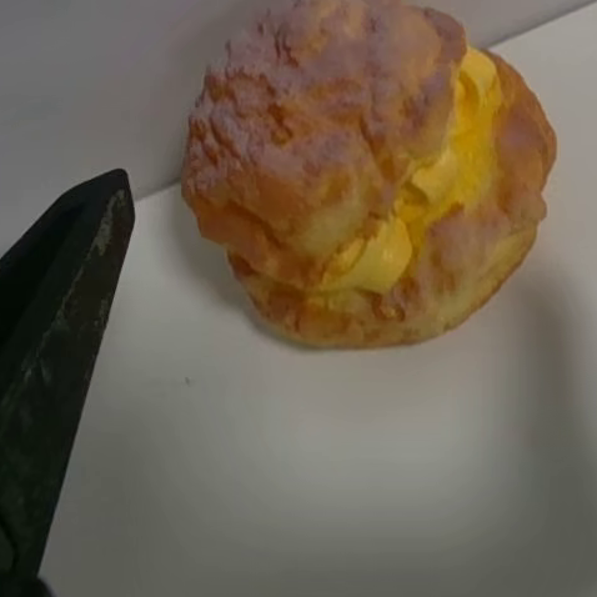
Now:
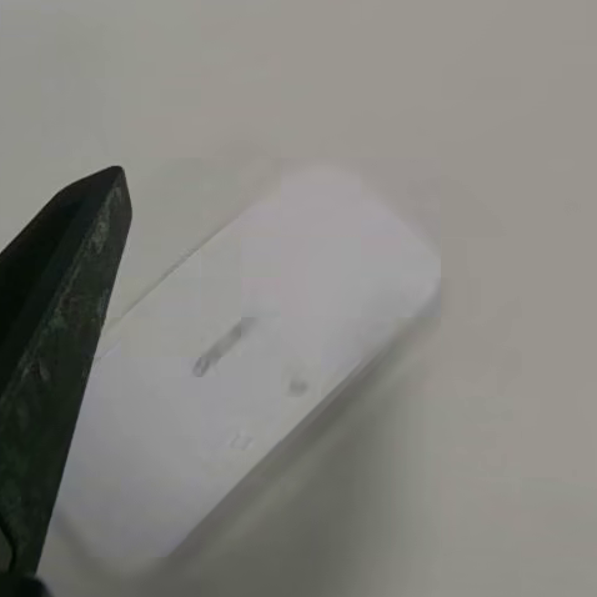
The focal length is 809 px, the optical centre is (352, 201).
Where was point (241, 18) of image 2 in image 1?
[496, 408]
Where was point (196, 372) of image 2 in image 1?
out of view
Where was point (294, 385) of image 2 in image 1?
out of view
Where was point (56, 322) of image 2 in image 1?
on the gripper
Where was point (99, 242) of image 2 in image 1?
on the gripper
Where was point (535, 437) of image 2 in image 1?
out of view
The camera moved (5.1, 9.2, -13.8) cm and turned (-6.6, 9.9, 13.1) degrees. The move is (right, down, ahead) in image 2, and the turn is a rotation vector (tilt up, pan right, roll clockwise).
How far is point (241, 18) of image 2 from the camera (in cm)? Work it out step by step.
Same point in image 1: (496, 408)
Lens distortion: small
Without the rotation = (496, 408) rotated by (6.6, -9.9, -13.1) degrees = (385, 288)
Shift in y = 288 − 18 = 270 px
Pixels from centre = 288 − 201 = 87 px
Depth = (focal length × move down − pixels from centre × move ahead) / shift = (809 × 9.2 − 87 × (-13.8)) / 270 = (7442.8 − (-1200.6)) / 270 = 8643.4 / 270 = 32.0 cm
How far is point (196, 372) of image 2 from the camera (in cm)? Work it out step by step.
Same point in image 1: out of view, so can't triangulate
Estimated depth ≈ 23.7 cm
